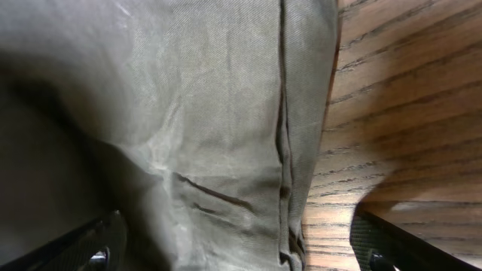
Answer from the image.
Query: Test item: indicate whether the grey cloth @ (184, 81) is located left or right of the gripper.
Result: left
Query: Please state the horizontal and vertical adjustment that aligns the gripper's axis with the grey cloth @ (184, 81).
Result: Shift 0.024 m to the left and 0.047 m up.
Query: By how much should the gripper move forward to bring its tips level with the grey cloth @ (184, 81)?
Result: About 0.038 m, forward only.
